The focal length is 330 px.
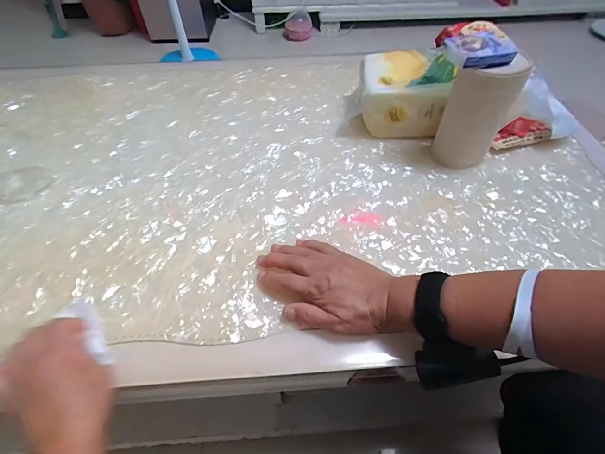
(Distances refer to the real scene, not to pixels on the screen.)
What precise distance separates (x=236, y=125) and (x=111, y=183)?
0.23m

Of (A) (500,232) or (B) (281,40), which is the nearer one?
(A) (500,232)

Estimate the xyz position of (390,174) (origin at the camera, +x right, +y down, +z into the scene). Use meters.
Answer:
(0.137, -0.081, 0.520)

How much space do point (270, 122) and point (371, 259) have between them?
1.090 feet

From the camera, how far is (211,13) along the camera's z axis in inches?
85.28

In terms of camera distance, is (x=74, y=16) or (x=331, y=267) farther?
(x=74, y=16)

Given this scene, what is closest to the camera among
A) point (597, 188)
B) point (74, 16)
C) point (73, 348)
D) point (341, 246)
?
point (73, 348)

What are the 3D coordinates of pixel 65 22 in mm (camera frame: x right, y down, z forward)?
(-1502, -1297, 2112)

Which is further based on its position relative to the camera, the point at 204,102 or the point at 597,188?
the point at 204,102

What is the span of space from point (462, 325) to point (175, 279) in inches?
12.45

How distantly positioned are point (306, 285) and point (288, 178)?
0.21 m

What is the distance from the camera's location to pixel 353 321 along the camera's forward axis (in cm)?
33.6

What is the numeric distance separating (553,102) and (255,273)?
530mm

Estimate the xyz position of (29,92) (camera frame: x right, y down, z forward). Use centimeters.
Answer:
(-55.3, -27.2, 67.7)

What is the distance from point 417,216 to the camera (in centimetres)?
46.6

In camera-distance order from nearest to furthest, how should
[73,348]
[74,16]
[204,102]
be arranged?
[73,348] → [204,102] → [74,16]

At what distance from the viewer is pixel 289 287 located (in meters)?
0.36

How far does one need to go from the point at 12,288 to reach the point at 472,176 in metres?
0.64

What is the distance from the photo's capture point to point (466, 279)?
12.07 inches

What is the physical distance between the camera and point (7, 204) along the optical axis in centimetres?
49.0

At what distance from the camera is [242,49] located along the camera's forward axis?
2.26 meters

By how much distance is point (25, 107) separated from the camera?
64.8cm

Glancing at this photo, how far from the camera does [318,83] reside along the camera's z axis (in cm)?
68.3
